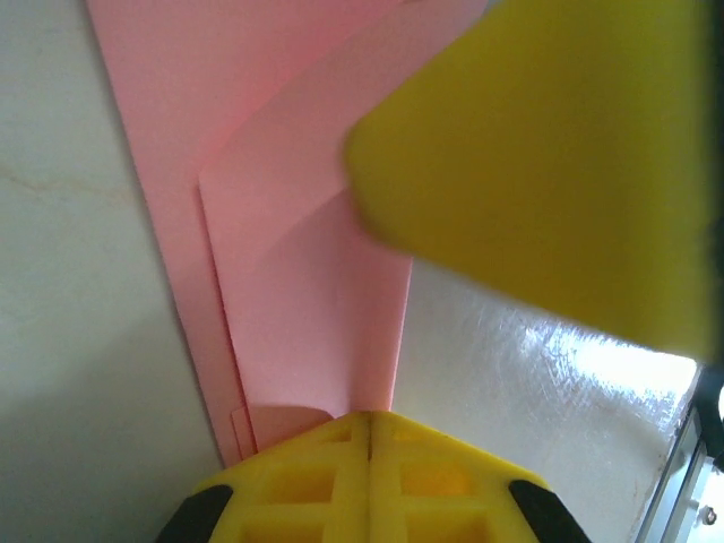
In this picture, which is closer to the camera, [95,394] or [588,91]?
[588,91]

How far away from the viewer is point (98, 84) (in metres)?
0.06

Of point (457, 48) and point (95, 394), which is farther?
point (95, 394)

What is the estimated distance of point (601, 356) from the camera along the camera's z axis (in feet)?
0.54

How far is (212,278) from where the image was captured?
2.92 inches

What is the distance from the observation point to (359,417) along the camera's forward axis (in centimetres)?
8.7

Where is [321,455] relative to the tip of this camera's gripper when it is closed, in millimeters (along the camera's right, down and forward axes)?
(-8, -4, -20)

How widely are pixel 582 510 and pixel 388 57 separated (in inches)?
6.67

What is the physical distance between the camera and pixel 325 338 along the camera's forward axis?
88 millimetres

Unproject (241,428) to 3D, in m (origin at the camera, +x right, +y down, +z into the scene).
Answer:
(-0.021, 0.028, 0.079)

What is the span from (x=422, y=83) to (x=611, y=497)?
20.1 cm

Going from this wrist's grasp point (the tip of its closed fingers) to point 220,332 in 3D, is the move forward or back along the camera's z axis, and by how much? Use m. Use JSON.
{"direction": "back", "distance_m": 0.018}

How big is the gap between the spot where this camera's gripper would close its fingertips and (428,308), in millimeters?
32

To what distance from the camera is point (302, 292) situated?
3.32 inches

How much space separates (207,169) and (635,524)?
9.14 inches

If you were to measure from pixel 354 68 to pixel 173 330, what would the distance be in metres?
0.06

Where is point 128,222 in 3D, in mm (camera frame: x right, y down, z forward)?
(-35, -7, 66)

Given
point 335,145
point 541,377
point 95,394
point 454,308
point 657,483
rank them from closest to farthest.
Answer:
1. point 95,394
2. point 335,145
3. point 454,308
4. point 541,377
5. point 657,483

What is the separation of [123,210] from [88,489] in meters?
0.04

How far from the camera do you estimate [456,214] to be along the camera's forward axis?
0.144 ft

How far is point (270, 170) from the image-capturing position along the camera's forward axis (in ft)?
0.26

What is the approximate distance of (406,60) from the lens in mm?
97

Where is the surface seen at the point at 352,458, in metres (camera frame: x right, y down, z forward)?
(-0.002, 0.030, 0.071)

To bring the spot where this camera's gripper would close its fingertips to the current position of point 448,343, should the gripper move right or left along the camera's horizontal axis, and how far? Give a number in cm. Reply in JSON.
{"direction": "right", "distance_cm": 2.0}

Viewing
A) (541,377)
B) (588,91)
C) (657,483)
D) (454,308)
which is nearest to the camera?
(588,91)

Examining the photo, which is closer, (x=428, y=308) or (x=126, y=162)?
(x=126, y=162)

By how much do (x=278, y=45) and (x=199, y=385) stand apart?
60 millimetres
